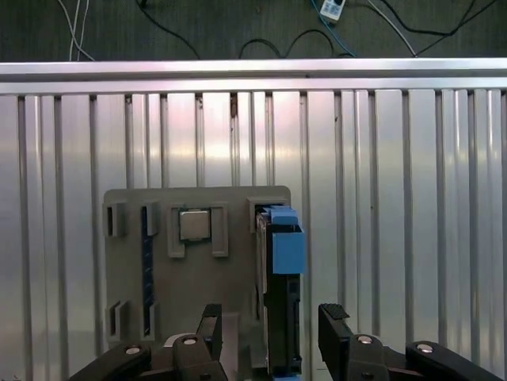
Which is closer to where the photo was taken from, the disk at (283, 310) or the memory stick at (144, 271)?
The disk

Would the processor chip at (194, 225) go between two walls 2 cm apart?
No

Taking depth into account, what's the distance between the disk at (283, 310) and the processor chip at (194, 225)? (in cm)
About 16.5 cm

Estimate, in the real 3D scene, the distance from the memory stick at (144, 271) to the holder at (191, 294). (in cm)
About 5.9 cm

